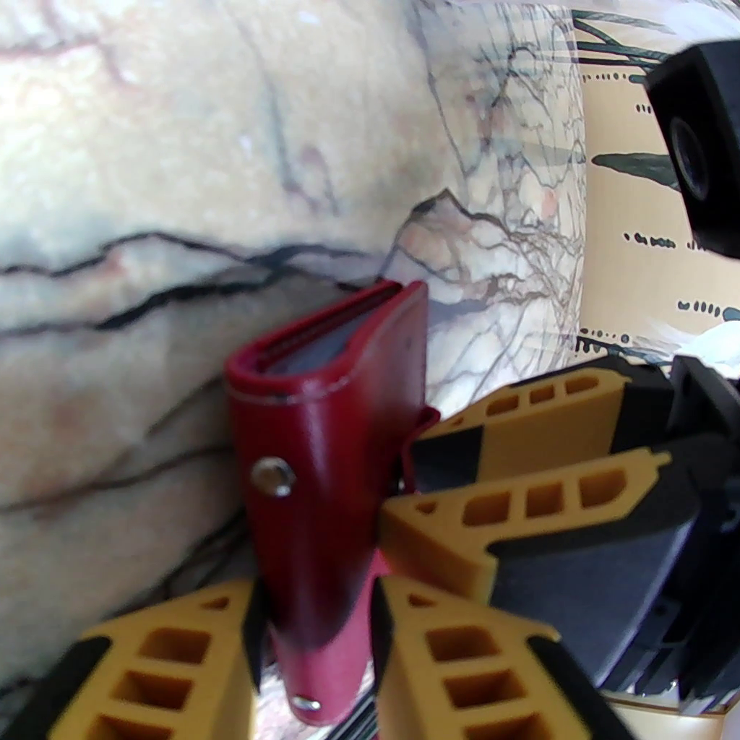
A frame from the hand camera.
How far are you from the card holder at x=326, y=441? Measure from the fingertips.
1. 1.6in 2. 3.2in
1
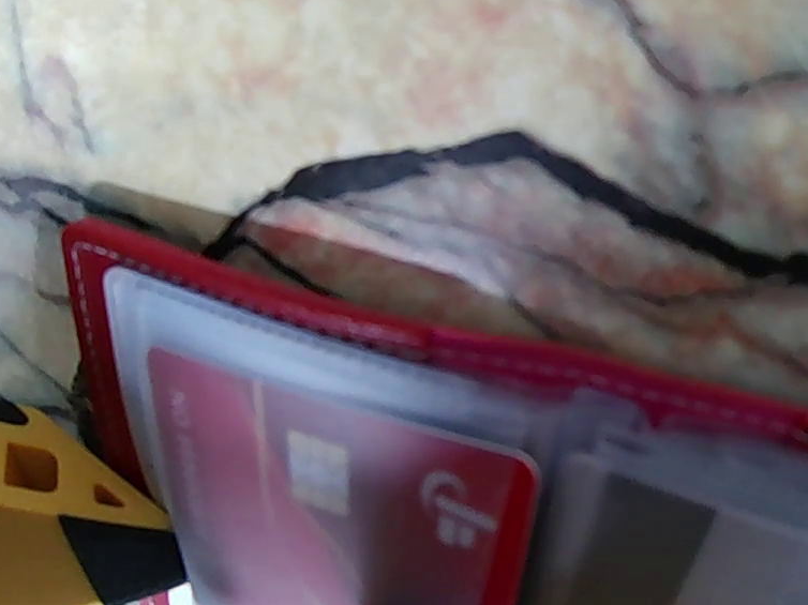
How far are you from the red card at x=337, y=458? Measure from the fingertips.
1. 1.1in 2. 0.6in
1
